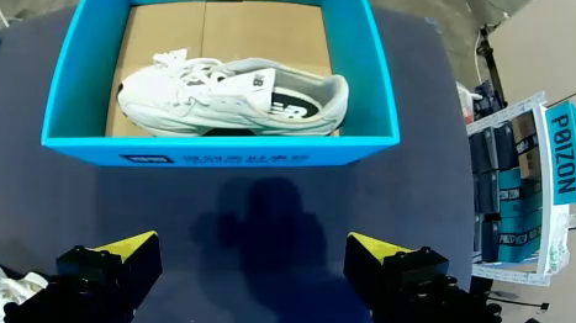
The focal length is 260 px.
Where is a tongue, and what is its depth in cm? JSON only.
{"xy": [254, 85], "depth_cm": 26.5}
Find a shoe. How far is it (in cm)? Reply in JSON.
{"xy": [178, 98], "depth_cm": 28.0}
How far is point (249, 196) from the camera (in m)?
0.349
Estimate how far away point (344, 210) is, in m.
0.355
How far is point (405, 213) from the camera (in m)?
0.361
